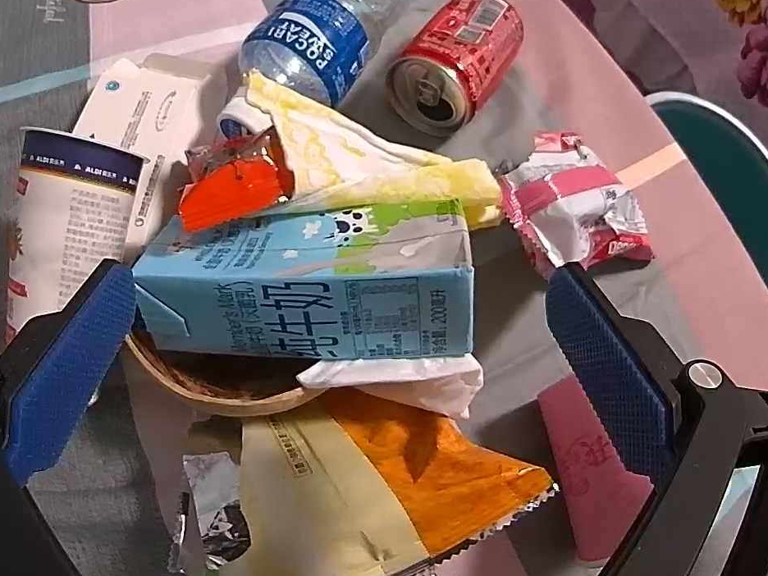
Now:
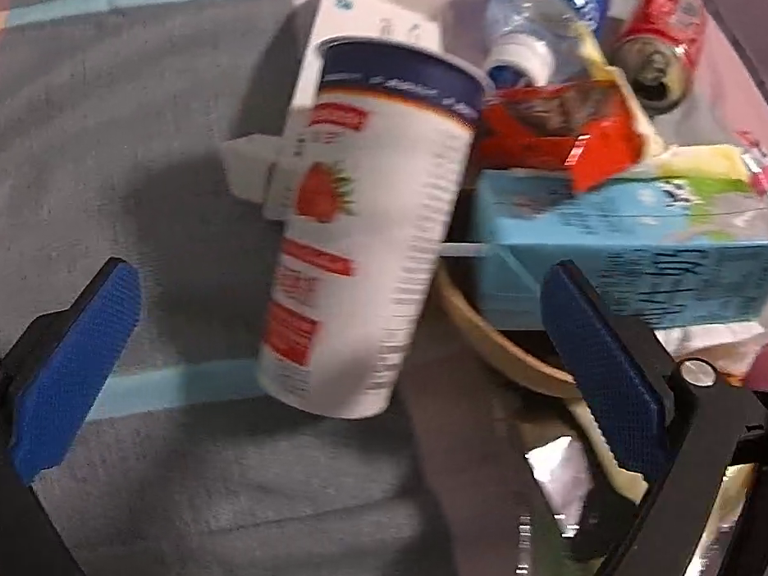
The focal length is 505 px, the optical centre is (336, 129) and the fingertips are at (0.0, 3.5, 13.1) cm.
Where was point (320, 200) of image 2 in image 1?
[12, 245]
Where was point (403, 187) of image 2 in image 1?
[51, 233]
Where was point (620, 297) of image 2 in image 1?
[249, 326]
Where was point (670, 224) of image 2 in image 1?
[312, 256]
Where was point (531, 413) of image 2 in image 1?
[216, 429]
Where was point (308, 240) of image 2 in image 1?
[10, 273]
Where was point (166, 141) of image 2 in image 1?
out of view
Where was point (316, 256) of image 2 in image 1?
[15, 286]
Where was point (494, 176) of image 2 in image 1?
[173, 221]
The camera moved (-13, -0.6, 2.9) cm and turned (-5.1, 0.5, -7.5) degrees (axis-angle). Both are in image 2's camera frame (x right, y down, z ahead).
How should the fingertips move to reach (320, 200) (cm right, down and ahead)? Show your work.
Same point in image 1: (12, 245)
Lens distortion: too large to triangulate
Depth ≈ 13.9 cm
Right of the camera = (x - centre x) * depth / focal length = (320 - 336) * 13.9 / 505 = -0.4 cm
Down from the camera = (y - centre y) * depth / focal length = (200 - 129) * 13.9 / 505 = 2.0 cm
From the fingertips = (right, down, depth) - fingertips = (-0.4, 2.0, 13.9) - (0.0, 3.5, 13.1) = (-0.4, -1.5, 0.8) cm
Is that point where the fingertips would close? maybe
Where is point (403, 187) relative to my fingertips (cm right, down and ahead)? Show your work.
Same point in image 1: (51, 233)
Lens distortion: too large to triangulate
Depth ≈ 13.6 cm
Right of the camera = (x - centre x) * depth / focal length = (403 - 336) * 13.6 / 505 = 1.8 cm
Down from the camera = (y - centre y) * depth / focal length = (187 - 129) * 13.6 / 505 = 1.6 cm
From the fingertips = (right, down, depth) - fingertips = (1.8, 1.6, 13.6) - (0.0, 3.5, 13.1) = (1.8, -1.9, 0.5) cm
Is that point where the fingertips would close? maybe
